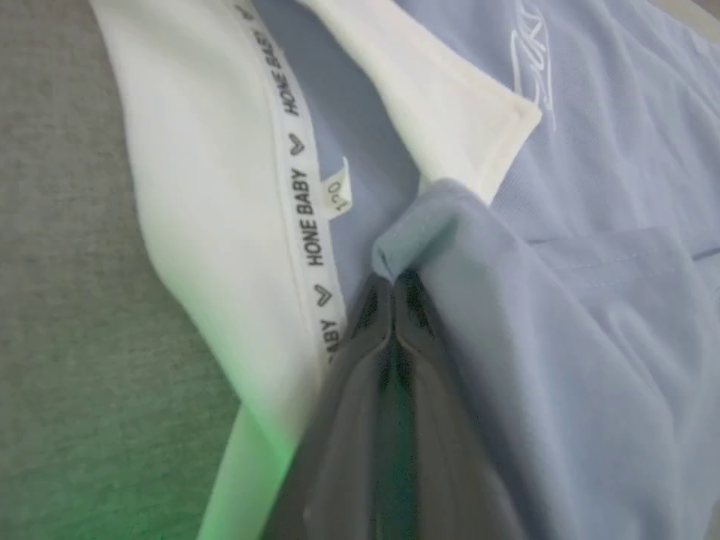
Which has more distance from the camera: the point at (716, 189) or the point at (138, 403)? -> My answer is the point at (716, 189).
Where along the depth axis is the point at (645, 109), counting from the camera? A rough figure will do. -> Depth: 7 inches.
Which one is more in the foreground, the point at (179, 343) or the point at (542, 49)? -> Going with the point at (179, 343).
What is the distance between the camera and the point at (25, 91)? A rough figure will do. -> The point at (25, 91) sits about 3 inches away.
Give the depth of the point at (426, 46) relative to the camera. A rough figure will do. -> Roughly 5 inches.
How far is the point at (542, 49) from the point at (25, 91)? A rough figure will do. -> 7 inches or so.
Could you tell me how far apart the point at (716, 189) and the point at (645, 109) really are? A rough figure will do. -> Estimated: 3 inches.
